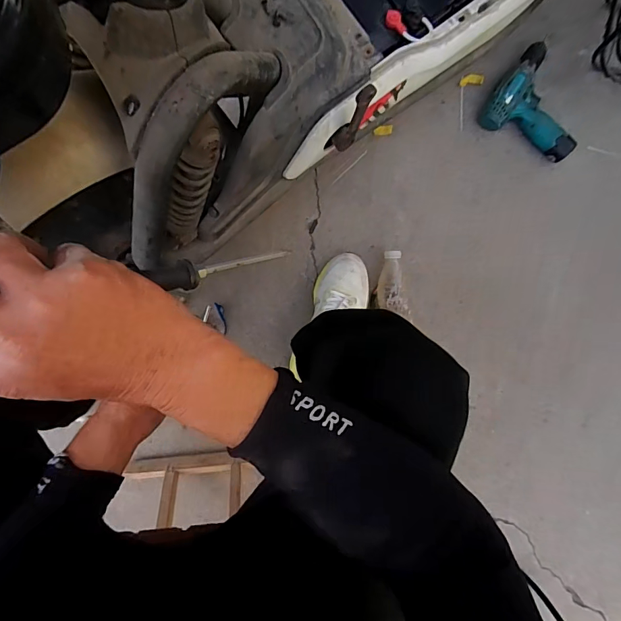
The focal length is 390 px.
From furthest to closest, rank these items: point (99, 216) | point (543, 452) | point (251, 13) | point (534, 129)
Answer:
point (543, 452), point (534, 129), point (99, 216), point (251, 13)

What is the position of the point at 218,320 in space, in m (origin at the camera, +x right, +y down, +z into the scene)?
(-0.179, 0.020, 0.766)

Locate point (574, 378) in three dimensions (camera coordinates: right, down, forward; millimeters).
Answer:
(538, 138, 803)

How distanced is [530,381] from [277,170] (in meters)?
0.66

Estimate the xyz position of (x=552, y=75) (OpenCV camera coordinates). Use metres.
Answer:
(0.477, -0.463, 0.777)

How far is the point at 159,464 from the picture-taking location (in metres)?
0.77

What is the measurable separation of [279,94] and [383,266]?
0.40 metres

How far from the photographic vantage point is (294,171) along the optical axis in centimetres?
54.2

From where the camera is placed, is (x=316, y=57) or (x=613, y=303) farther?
(x=613, y=303)

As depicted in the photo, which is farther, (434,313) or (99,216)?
(434,313)

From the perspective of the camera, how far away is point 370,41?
48.5cm

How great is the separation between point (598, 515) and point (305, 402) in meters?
0.93

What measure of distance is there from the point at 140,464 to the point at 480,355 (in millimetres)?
706

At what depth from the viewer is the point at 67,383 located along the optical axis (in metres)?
0.20

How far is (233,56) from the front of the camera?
1.162 feet

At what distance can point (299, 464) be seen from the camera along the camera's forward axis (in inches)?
9.52

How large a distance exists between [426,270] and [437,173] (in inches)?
7.56

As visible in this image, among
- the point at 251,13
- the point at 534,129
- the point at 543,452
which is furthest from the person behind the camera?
the point at 543,452

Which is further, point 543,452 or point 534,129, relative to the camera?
point 543,452

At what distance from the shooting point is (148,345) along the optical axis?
214 millimetres

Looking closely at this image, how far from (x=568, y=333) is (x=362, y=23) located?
2.251ft

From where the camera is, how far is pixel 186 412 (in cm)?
23.2

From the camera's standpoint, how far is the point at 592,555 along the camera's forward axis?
0.83 meters
